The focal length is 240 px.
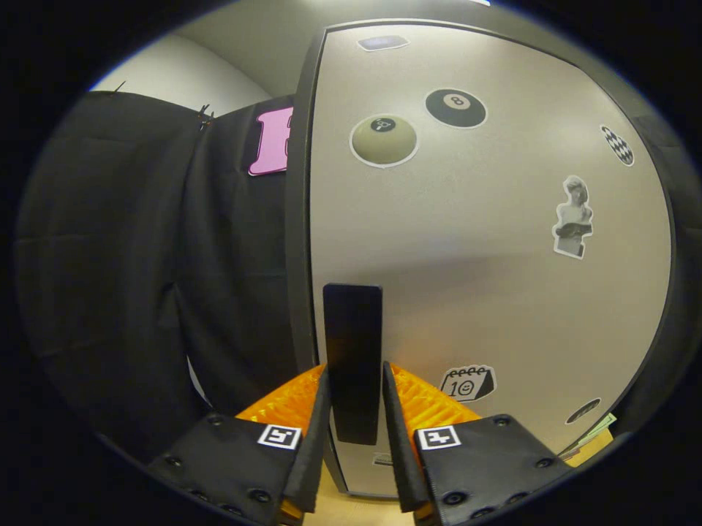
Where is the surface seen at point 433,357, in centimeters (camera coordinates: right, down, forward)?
(5.1, 6.7, 12.9)

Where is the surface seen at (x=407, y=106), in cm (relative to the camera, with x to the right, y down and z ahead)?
(3.6, -11.9, 12.0)

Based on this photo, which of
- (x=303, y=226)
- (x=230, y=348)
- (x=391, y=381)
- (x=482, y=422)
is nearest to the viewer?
(x=482, y=422)

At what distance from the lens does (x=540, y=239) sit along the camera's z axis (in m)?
0.106

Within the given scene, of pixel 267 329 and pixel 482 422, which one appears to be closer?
pixel 482 422

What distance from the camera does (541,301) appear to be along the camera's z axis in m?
0.108

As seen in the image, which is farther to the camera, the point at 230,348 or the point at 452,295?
the point at 230,348

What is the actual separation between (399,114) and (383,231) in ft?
0.302

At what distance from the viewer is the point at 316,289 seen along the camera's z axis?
0.143 m

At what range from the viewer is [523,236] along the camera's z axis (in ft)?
0.360

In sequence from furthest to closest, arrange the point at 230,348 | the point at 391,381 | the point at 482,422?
the point at 230,348 → the point at 391,381 → the point at 482,422

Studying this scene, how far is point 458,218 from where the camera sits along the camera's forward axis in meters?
0.120

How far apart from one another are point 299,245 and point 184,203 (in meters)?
0.451

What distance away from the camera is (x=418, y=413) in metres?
0.075

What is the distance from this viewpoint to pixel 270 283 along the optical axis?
428mm

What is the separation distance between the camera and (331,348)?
117 millimetres

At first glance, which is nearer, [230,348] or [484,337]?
[484,337]

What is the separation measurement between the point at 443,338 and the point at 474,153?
12.9cm

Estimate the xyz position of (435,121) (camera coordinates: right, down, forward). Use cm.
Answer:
(5.2, -10.3, 11.7)

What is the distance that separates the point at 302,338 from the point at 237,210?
0.379 meters

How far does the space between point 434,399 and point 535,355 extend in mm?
90

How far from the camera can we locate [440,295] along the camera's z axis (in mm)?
125
